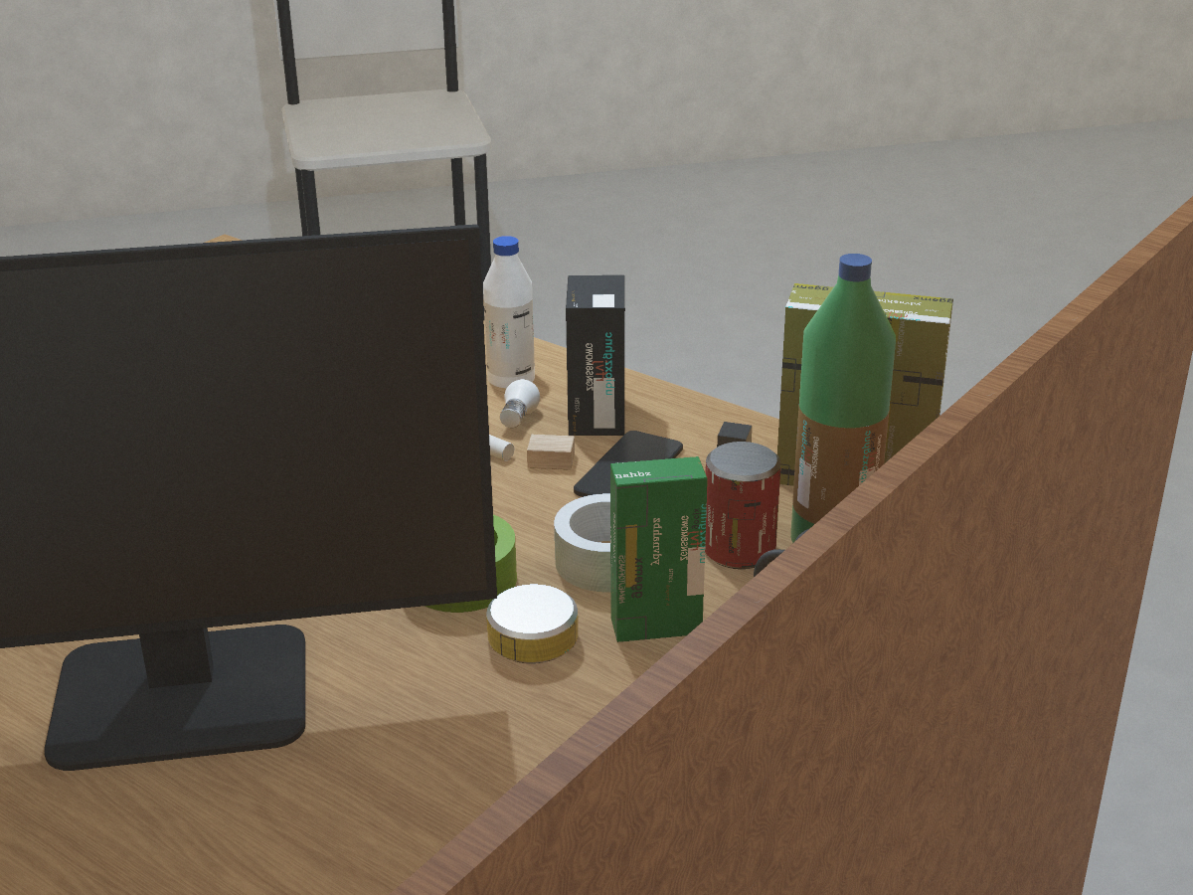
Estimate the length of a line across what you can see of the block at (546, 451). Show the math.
True size ≈ 5.2 cm
Edge pixels: (527, 451), (573, 453)
Size in the image = √((573 − 527)² + (453 − 451)²) = 46 px
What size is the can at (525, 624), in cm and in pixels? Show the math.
True size ≈ 8.2 cm
Edge pixels: (487, 624), (577, 624)
Size in the image = 577 − 487 = 90 px
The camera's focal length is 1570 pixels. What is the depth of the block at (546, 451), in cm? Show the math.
Distance = focal length × true size ÷ size in the image = 1570 × 5.2 ÷ 46 = 177.5 cm
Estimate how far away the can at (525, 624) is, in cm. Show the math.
Distance = focal length × true size ÷ size in the image = 1570 × 8.2 ÷ 90 = 143.0 cm
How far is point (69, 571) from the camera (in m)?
1.317
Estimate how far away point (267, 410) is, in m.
1.272
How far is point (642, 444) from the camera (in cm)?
177.5
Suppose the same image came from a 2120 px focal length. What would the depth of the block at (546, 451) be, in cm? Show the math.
Distance = focal length × true size ÷ size in the image = 2120 × 5.2 ÷ 46 = 239.7 cm
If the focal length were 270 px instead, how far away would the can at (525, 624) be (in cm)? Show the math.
Distance = focal length × true size ÷ size in the image = 270 × 8.2 ÷ 90 = 24.6 cm
